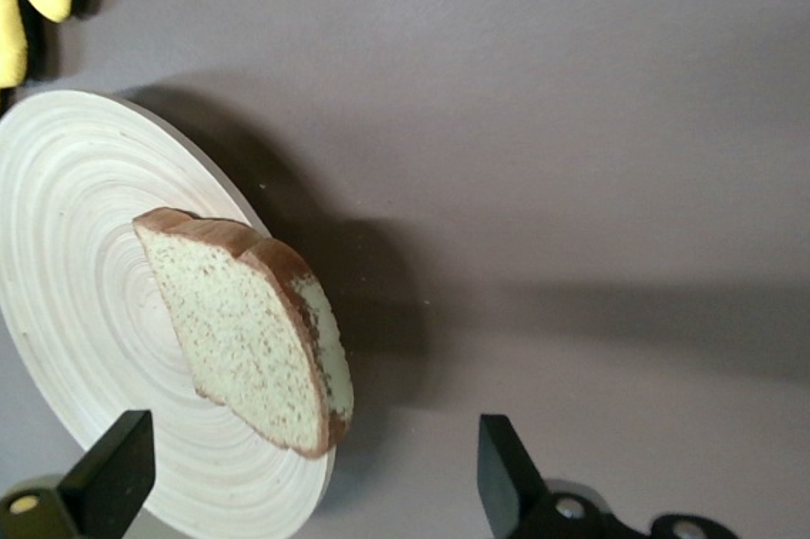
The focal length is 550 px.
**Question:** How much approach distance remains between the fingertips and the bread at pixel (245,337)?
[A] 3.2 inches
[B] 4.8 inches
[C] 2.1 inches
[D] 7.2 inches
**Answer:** A

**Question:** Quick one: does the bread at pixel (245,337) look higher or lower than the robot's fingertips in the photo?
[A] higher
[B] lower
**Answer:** A

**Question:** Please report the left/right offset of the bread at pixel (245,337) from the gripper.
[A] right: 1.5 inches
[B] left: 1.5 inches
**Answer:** B

